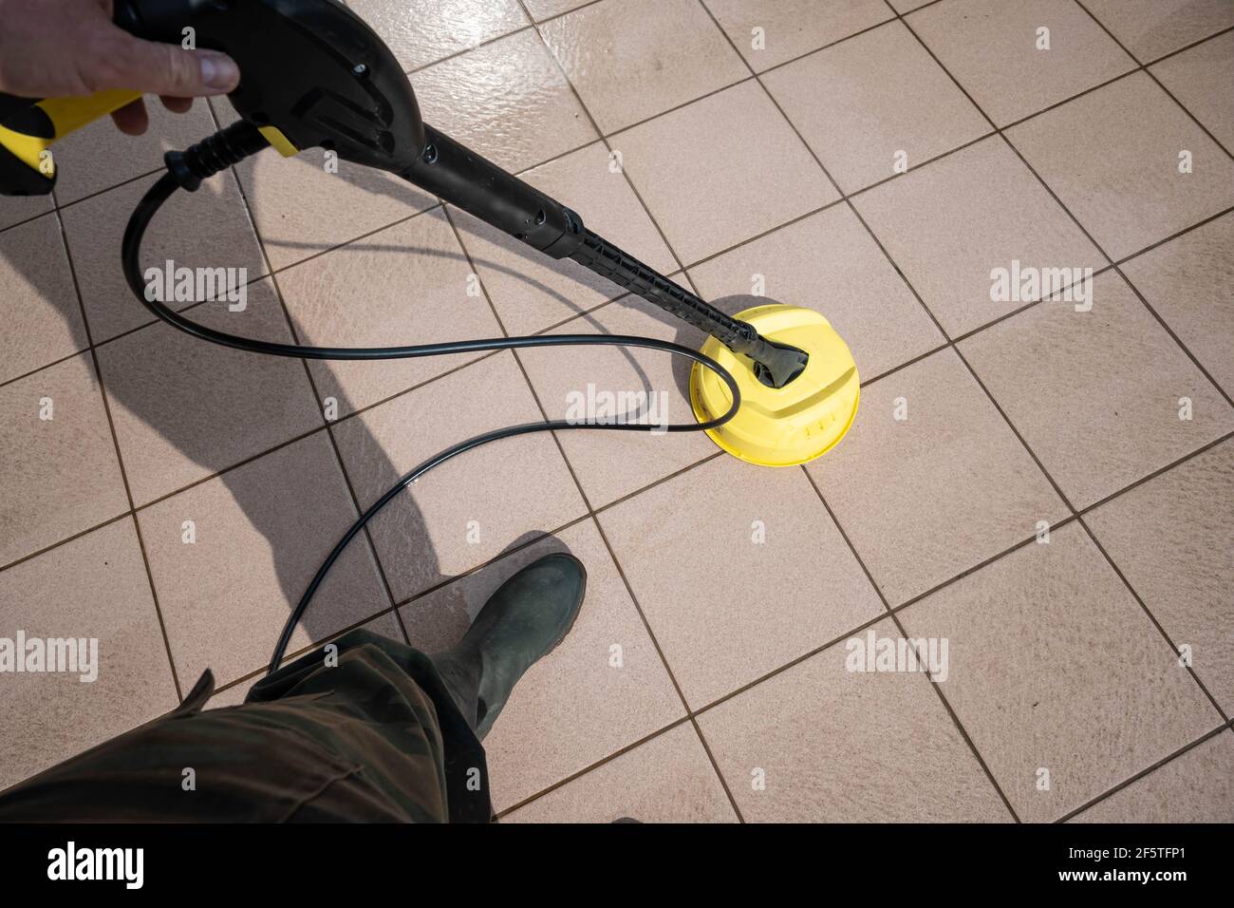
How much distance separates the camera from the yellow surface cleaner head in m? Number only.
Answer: 1.29
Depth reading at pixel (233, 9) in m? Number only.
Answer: 0.68
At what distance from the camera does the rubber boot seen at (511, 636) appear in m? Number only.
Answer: 1.19
